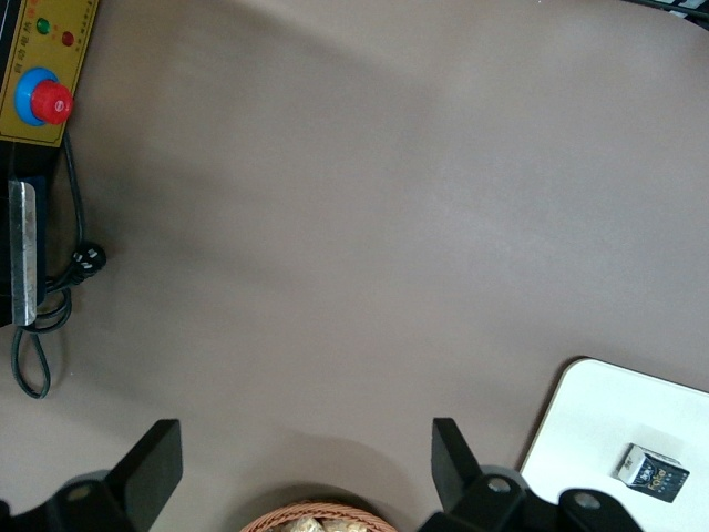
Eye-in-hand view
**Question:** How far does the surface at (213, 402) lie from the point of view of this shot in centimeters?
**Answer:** 55.9 centimetres

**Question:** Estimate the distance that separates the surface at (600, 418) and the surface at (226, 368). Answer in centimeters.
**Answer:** 47.8 centimetres

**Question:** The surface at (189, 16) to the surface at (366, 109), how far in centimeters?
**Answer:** 22.4 centimetres

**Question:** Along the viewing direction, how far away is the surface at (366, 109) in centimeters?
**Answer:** 49.1 centimetres

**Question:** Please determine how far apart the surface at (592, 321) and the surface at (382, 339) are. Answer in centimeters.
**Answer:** 25.6 centimetres

